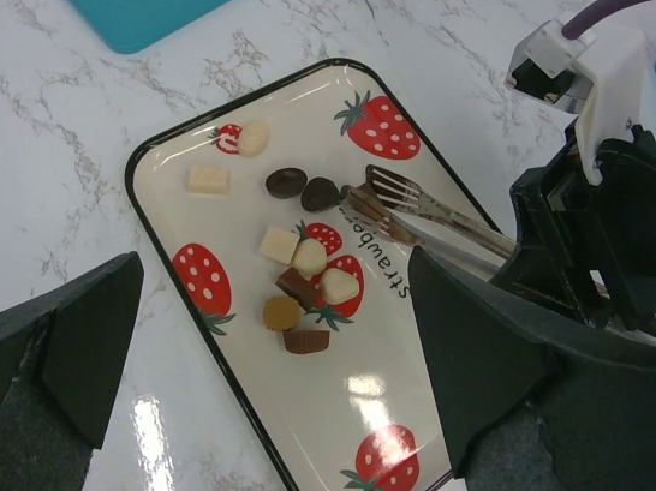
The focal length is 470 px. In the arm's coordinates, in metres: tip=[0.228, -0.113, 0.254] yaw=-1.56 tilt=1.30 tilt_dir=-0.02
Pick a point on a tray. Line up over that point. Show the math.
Tray: at (339, 415)
Spot straight below the gripper: (249, 353)
Offset right in the image ≈ 0.070 m
Offset up in the image ≈ -0.045 m
Image right, in the arm's axes = (cos(yaw), sin(yaw)) = (cos(-1.56), sin(-1.56)) = (0.011, -1.000)
Image up, in the arm's axes = (-sin(yaw), cos(yaw)) = (1.000, 0.011)
Move = offset right · image right + offset up · image up = 0.070 · (0.011, -1.000) + (-0.045) · (1.000, 0.011) = (-0.044, -0.070) m
Target = tip + move = (0.228, -0.113) + (-0.044, -0.070) = (0.184, -0.183) m
Length of the move = √((-0.044)² + (-0.070)²) = 0.083 m
Lined up already (within 0.02 m)? 0.083 ≥ 0.02, so no
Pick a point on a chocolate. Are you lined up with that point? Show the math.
Chocolate: at (286, 184)
Spot straight below the gripper: (249, 353)
Offset right in the image ≈ 0.028 m
Offset up in the image ≈ 0.138 m
Image right, in the arm's axes = (cos(yaw), sin(yaw)) = (cos(-1.56), sin(-1.56)) = (0.011, -1.000)
Image up, in the arm's axes = (-sin(yaw), cos(yaw)) = (1.000, 0.011)
Move = offset right · image right + offset up · image up = 0.028 · (0.011, -1.000) + 0.138 · (1.000, 0.011) = (0.138, -0.026) m
Target = tip + move = (0.228, -0.113) + (0.138, -0.026) = (0.366, -0.139) m
Length of the move = √(0.138² + (-0.026)²) = 0.140 m
Lined up (within 0.02 m)? 0.140 ≥ 0.02, so no
